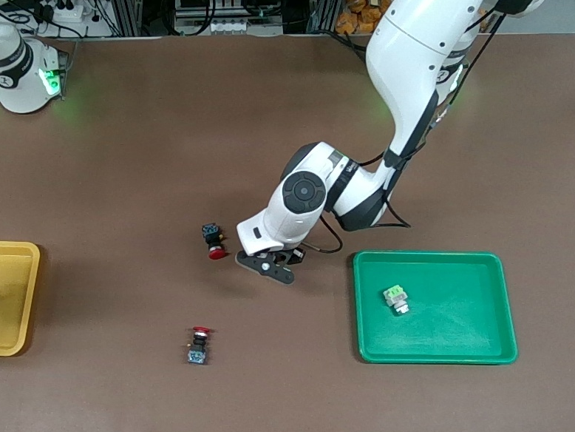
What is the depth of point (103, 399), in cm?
102.5
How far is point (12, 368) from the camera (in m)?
1.050
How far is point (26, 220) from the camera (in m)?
1.176
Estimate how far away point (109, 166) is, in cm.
122.3
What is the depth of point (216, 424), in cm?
100.2
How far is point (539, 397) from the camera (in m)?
1.013
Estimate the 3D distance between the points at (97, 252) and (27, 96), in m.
0.458
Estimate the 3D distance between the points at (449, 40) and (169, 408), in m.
0.825
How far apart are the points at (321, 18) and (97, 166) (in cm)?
141.2
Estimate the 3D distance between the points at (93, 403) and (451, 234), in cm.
90.6
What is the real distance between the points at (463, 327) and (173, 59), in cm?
99.6
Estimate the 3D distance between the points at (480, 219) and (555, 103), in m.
0.426
